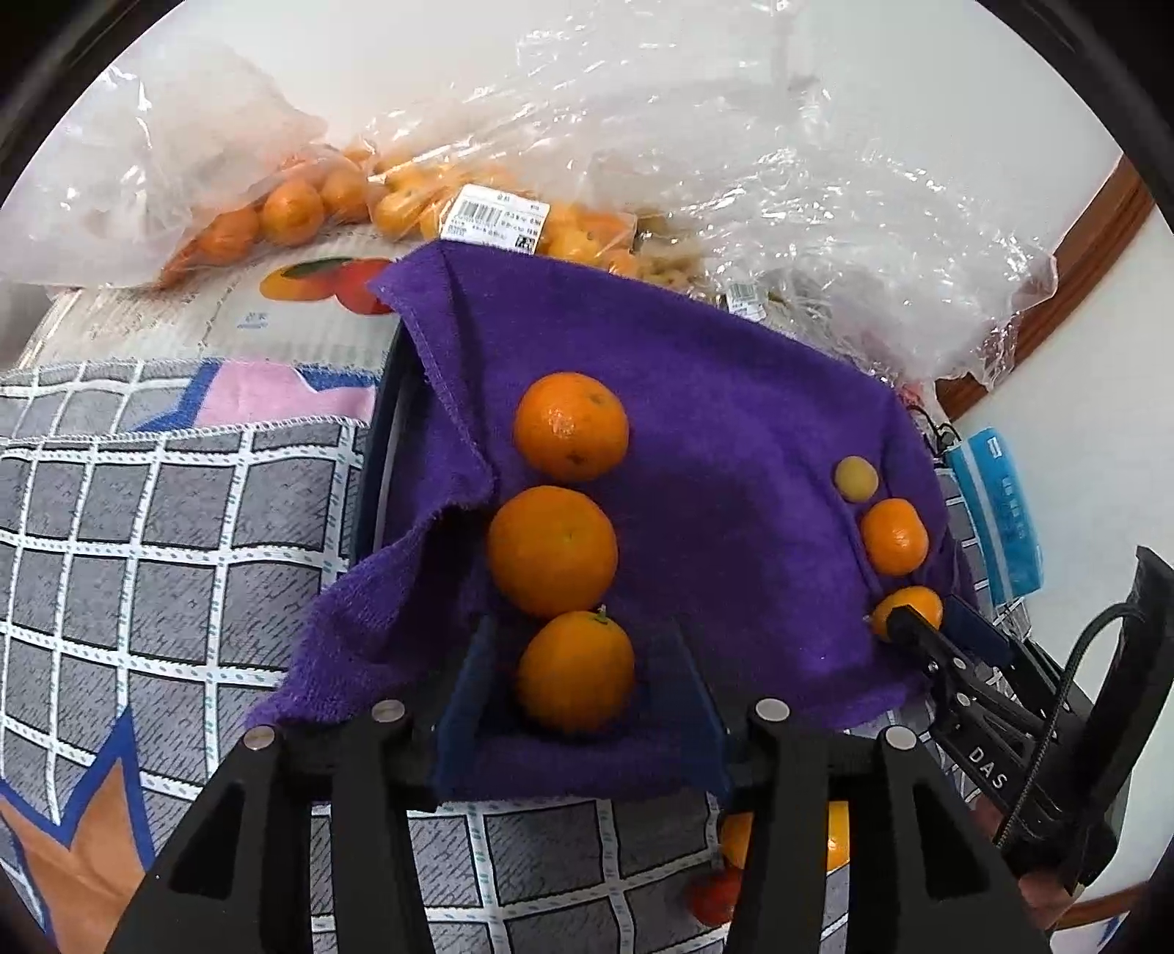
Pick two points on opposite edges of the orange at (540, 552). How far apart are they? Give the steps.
Real size: about 3.8 cm
Opposite edges: (489, 567), (614, 533)
Apparent size = sqrt((614 - 489)^2 + (567 - 533)^2) = 130 px
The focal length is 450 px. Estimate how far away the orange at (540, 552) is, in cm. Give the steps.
Distance = focal length * real size / apparent size = 450 * 3.8 / 130 = 13.2 cm
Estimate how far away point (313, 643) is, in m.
0.079
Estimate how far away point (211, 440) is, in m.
0.128
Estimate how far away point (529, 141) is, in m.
0.188
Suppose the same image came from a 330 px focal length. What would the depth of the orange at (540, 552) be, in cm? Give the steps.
Distance = focal length * real size / apparent size = 330 * 3.8 / 130 = 9.6 cm
